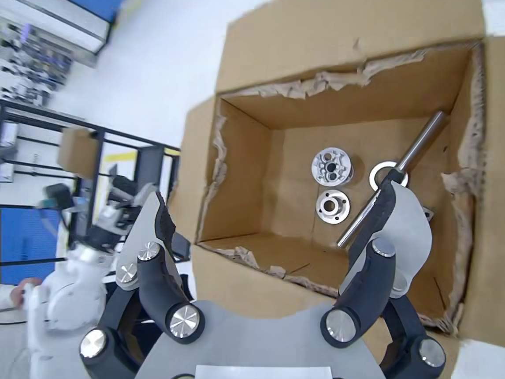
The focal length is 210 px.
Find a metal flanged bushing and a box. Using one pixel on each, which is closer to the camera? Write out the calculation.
Metal flanged bushing: pixel (332, 205), depth ≈ 35.8 cm
Box: pixel (77, 148), depth ≈ 94.2 cm
Depths: 35.8 < 94.2
Closer to the camera: metal flanged bushing
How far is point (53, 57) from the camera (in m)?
3.497
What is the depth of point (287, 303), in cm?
22.2
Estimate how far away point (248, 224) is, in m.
0.399
